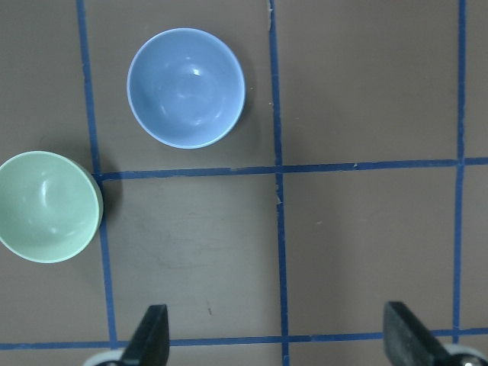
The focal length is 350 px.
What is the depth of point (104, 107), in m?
0.460
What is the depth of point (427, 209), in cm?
47.5
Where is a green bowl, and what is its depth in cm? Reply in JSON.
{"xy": [51, 203], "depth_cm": 46.7}
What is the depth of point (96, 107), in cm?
46.1
